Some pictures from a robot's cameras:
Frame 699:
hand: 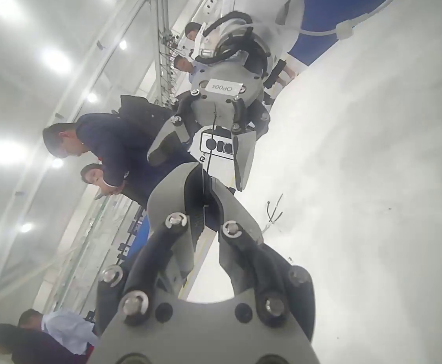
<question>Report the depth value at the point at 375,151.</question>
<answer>24.4 cm</answer>
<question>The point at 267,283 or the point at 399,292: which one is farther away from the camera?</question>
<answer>the point at 399,292</answer>
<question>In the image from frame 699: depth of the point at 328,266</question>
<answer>23.1 cm</answer>
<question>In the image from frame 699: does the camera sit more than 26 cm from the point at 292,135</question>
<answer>yes</answer>
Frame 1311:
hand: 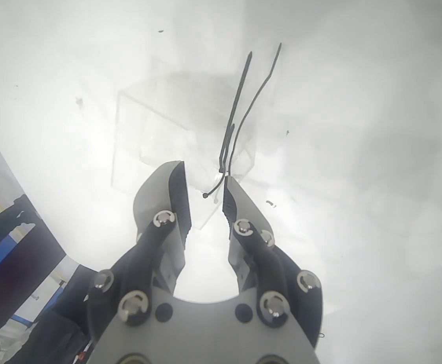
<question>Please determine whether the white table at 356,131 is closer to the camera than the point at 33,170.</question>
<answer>yes</answer>
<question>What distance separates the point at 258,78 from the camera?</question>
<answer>12.5 cm</answer>
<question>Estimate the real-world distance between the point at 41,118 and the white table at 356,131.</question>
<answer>29.8 cm</answer>
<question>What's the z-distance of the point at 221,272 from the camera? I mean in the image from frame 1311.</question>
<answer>32.8 cm</answer>
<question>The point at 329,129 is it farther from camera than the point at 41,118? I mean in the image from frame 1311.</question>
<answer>no</answer>
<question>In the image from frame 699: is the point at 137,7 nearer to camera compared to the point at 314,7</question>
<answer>no</answer>
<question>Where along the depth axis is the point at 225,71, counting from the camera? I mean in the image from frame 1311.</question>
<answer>12.6 cm</answer>
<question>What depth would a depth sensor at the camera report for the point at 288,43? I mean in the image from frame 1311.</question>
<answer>11.0 cm</answer>
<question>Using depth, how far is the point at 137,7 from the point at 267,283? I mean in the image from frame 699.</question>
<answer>590.0 cm</answer>
